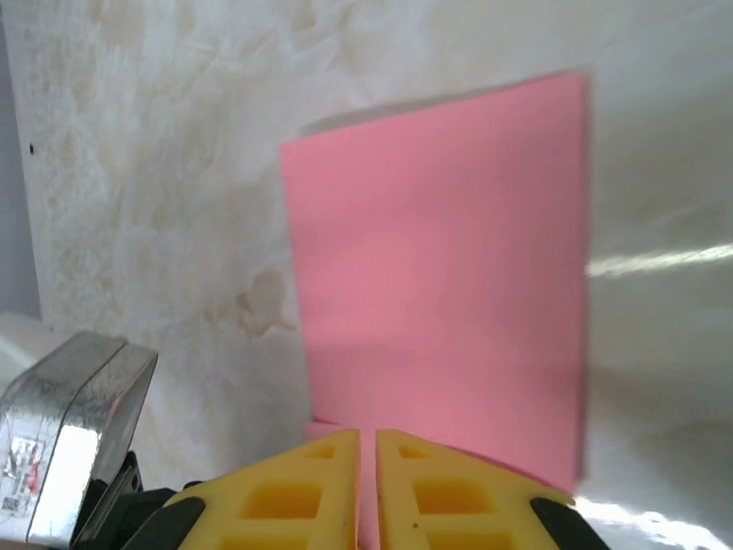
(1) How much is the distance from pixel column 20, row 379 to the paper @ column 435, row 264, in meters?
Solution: about 0.104 meters
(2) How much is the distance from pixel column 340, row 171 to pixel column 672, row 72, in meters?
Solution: about 0.095 meters
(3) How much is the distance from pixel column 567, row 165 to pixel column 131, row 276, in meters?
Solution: about 0.292 meters
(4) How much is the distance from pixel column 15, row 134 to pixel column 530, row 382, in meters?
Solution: about 0.709 meters
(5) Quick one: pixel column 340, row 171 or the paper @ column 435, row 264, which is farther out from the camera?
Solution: pixel column 340, row 171
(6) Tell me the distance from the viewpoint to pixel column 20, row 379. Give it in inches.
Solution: about 3.9 inches
